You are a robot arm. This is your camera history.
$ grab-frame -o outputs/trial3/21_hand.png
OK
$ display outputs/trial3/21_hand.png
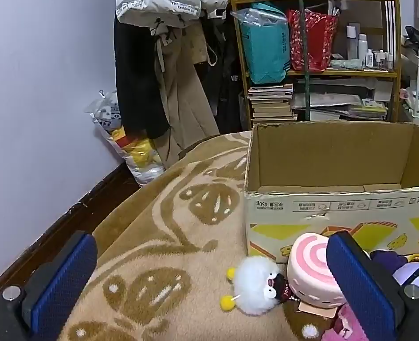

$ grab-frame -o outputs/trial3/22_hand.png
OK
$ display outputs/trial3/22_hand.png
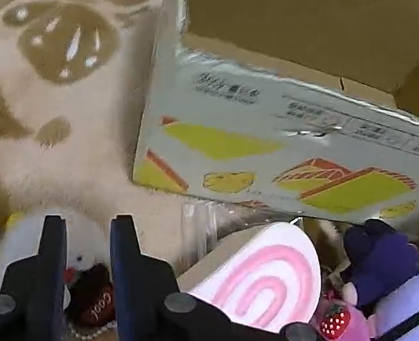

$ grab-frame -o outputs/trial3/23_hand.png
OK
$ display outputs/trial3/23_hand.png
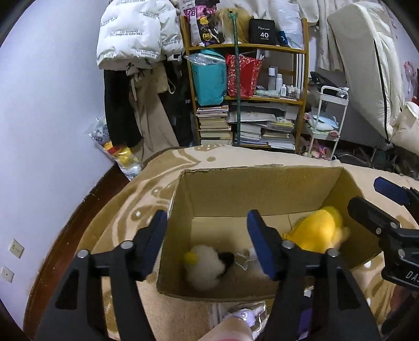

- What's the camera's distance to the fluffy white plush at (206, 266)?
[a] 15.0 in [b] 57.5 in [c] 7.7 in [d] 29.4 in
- [c] 7.7 in
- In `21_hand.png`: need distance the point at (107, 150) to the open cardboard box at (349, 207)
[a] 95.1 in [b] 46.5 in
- [b] 46.5 in
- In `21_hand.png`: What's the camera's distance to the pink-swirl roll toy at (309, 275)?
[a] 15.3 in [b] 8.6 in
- [b] 8.6 in
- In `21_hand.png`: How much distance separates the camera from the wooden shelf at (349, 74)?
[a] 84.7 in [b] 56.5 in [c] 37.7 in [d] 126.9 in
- [c] 37.7 in
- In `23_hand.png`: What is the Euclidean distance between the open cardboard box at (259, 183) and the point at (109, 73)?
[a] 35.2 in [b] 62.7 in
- [a] 35.2 in
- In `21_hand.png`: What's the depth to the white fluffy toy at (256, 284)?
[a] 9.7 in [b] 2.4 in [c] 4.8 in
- [a] 9.7 in
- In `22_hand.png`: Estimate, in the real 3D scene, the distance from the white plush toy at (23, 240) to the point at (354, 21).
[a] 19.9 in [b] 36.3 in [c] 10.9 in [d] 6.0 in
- [c] 10.9 in
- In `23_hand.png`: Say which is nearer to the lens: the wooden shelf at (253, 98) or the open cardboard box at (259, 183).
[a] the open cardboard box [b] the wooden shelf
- [a] the open cardboard box
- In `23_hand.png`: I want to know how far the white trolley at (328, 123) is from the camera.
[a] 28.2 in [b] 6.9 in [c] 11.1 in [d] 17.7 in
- [a] 28.2 in
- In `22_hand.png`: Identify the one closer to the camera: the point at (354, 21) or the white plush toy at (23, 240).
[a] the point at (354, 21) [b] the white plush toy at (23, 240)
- [b] the white plush toy at (23, 240)
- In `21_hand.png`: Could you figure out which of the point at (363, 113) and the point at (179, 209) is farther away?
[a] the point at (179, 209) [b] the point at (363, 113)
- [b] the point at (363, 113)
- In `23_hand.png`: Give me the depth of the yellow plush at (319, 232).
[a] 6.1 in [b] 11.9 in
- [a] 6.1 in
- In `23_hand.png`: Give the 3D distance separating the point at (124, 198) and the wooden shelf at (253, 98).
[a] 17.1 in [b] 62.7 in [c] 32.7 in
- [c] 32.7 in
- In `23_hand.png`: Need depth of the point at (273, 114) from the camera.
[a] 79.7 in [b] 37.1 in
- [b] 37.1 in
